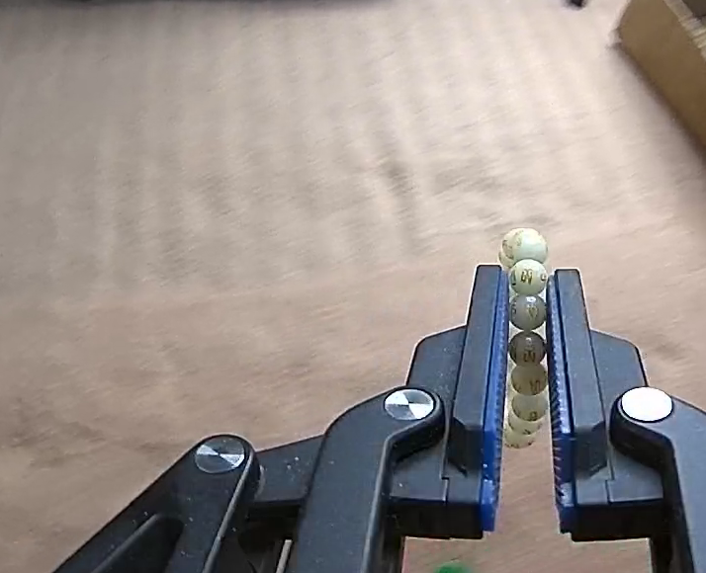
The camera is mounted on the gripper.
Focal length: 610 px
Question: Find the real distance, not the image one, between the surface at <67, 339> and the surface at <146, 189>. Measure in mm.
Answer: approx. 78 mm

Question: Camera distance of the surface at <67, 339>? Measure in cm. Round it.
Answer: approx. 24 cm

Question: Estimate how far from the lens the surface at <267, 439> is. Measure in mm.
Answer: approx. 232 mm

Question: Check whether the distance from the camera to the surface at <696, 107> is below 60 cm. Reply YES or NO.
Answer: YES

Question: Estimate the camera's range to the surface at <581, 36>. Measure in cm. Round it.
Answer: approx. 32 cm

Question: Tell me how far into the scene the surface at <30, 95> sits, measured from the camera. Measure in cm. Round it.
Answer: approx. 29 cm

